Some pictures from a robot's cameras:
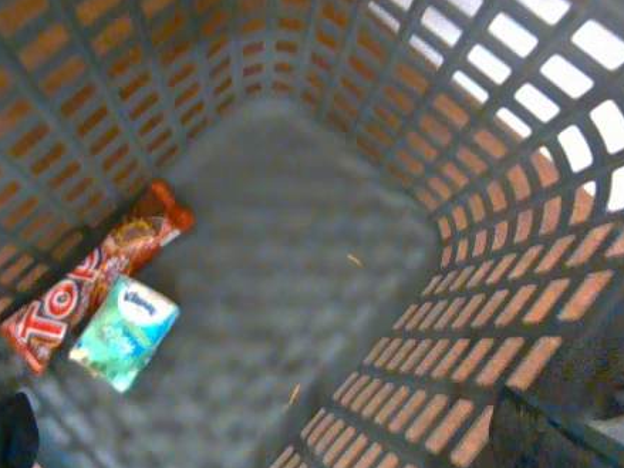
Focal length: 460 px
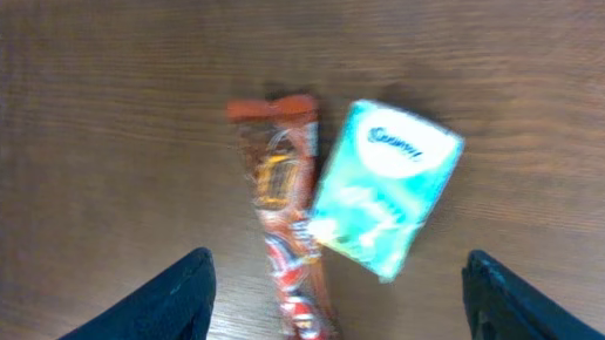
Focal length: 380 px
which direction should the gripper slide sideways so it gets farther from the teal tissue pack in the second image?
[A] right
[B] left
B
